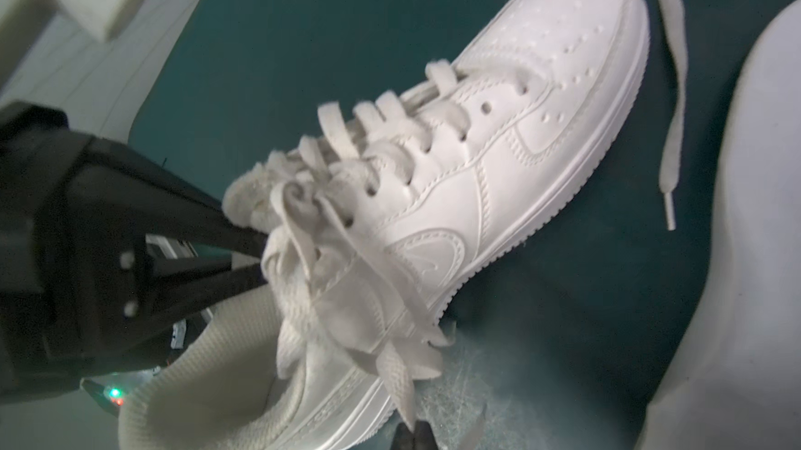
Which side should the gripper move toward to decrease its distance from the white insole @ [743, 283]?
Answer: right
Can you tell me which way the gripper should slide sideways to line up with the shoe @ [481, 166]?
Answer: right
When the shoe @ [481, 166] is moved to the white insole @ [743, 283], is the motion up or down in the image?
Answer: down
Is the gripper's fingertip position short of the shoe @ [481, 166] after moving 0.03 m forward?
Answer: yes
